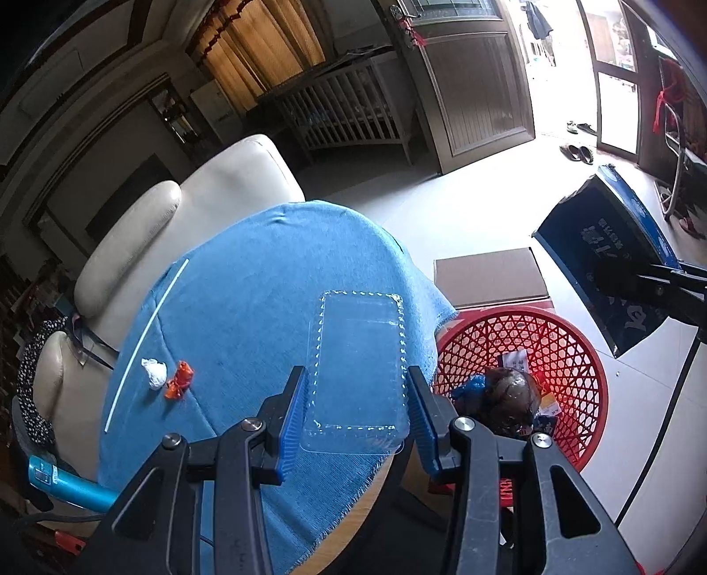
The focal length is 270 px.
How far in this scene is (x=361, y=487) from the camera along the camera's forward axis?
8.29 inches

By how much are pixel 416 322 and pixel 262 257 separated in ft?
1.145

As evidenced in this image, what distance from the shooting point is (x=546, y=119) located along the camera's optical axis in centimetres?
155.7

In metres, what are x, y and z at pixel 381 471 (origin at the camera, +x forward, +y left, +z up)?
(0.214, -0.026, -0.153)

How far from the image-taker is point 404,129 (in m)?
1.557

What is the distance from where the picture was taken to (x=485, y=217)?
3.859ft

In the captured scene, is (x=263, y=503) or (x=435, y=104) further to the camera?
(x=435, y=104)

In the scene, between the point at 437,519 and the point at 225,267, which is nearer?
the point at 437,519

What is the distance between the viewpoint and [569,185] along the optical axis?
1.077 m

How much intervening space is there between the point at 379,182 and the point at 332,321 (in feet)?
5.968

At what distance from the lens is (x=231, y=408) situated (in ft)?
1.058

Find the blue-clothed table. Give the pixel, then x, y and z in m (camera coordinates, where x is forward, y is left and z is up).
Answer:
[248, 283], at (0.479, 0.195, 0.037)

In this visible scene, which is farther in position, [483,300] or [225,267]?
[225,267]

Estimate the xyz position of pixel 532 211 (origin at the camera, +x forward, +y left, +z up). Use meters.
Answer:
(1.087, -0.900, 0.464)

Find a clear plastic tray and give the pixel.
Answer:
(356, 369)

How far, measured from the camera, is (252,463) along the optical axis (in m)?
0.064

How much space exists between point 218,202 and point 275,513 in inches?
32.93

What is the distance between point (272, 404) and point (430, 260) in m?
1.145

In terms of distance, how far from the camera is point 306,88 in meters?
1.621
